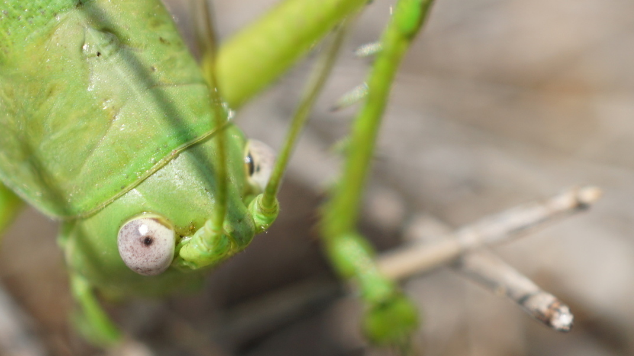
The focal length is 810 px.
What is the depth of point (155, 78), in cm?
2.6
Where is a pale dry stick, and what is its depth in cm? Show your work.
Pixel: (485, 233)
Edge pixels: (380, 269), (599, 191)
Apparent span = √((599 - 380)² + (269 - 191)²) = 232 px
Actual span ≈ 1.0 cm
Depth = focal length × actual span / apparent span = 810 × 1.0 / 232 = 3.5 cm
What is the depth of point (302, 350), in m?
0.047
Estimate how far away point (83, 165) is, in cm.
2.6
